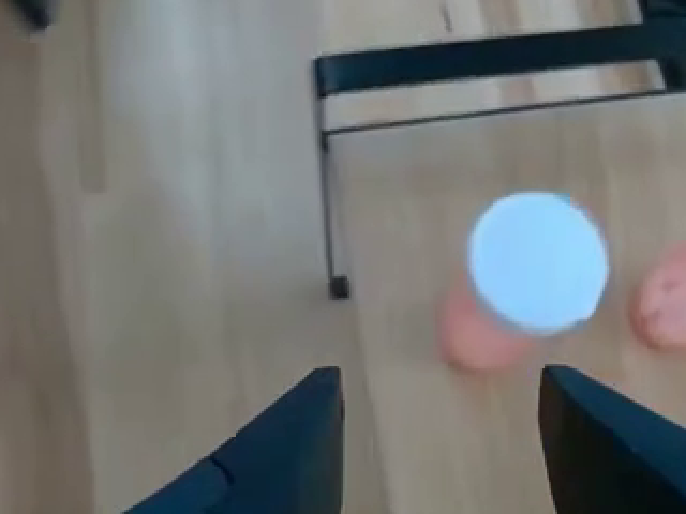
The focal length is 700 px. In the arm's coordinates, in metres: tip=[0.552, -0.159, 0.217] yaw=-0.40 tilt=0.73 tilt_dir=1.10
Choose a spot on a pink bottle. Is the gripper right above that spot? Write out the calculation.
Pink bottle: pixel (530, 279)
Where the gripper would land: (413, 449)
Gap right in the image ≈ 0.016 m
Gap up in the image ≈ 0.022 m
Image right, in the arm's axes = (cos(yaw), sin(yaw)) = (cos(-0.40), sin(-0.40)) = (0.921, -0.389)
Image up, in the arm's axes = (-sin(yaw), cos(yaw)) = (0.389, 0.921)
Move = gap right · image right + gap up · image up = 0.016 · (0.921, -0.389) + 0.022 · (0.389, 0.921) = (0.023, 0.014) m
Target = tip + move = (0.552, -0.159) + (0.023, 0.014) = (0.575, -0.145) m
Distance to move = √(0.023² + 0.014²) = 0.027 m
Lined up (within 0.02 m)? 0.027 ≥ 0.02, so no
